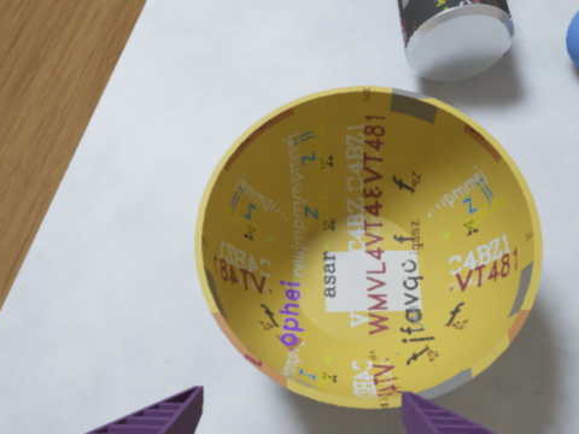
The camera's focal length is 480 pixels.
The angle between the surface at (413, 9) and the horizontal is 61 degrees.
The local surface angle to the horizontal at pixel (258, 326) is 63 degrees.
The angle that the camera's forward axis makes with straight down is 24 degrees.
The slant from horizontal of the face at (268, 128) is 88 degrees.
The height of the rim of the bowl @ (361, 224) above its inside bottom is 0.09 m.
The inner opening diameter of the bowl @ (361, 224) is 0.16 m.
